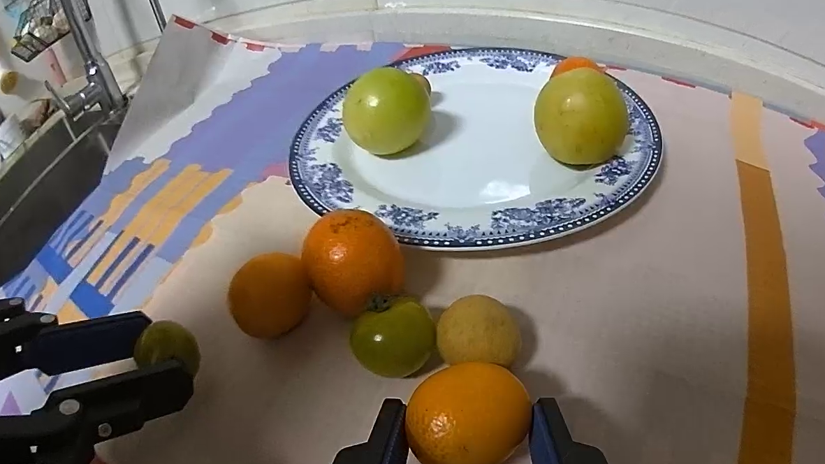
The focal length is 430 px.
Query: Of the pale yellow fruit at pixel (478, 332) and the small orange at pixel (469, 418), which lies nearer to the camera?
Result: the small orange
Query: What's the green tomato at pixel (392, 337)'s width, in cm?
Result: Around 3.0 cm, I'd say.
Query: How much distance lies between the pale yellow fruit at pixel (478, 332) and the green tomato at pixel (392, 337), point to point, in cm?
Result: Around 2.8 cm.
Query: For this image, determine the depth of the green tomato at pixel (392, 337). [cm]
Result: About 13.8 cm from the camera.
